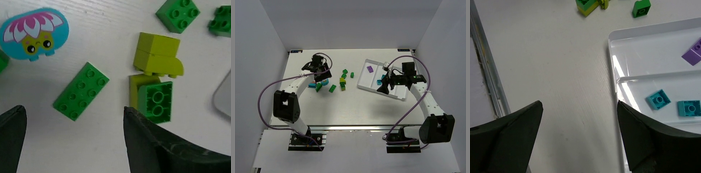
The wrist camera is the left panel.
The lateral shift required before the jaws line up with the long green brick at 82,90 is 0.5 centimeters to the right.
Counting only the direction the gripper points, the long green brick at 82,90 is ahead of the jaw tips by 7.6 centimeters.
